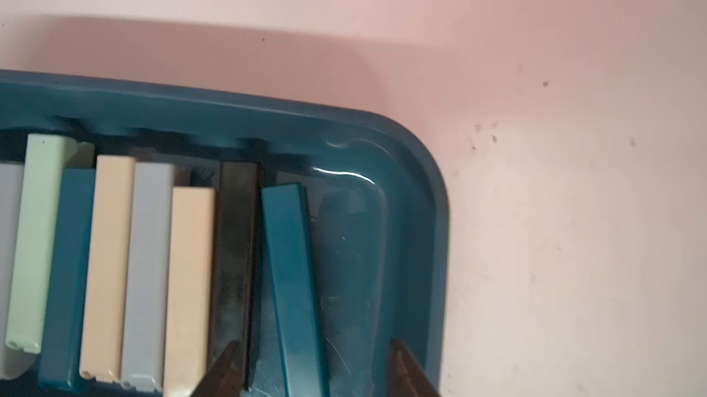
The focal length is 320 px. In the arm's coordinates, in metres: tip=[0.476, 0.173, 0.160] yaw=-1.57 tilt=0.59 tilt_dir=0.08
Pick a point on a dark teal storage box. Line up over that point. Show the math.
Dark teal storage box: at (365, 172)
Going straight down, the gripper lands at: (331, 275)
Error right in the image: about 0.025 m
Error up in the image: about 0.070 m
Image right, in the arm's axes = (cos(yaw), sin(yaw)) = (cos(-1.57), sin(-1.57)) = (0.001, -1.000)
Image up, in the arm's axes = (-sin(yaw), cos(yaw)) = (1.000, 0.001)
Move = error right * image right + error up * image up = 0.025 * (0.001, -1.000) + 0.070 * (1.000, 0.001) = (0.070, -0.025) m
Goal = tip + move = (0.476, 0.173) + (0.070, -0.025) = (0.546, 0.148) m
Distance to move = sqrt(0.070^2 + (-0.025)^2) = 0.074 m
Lined up already (within 0.02 m)? 0.074 >= 0.02, so no
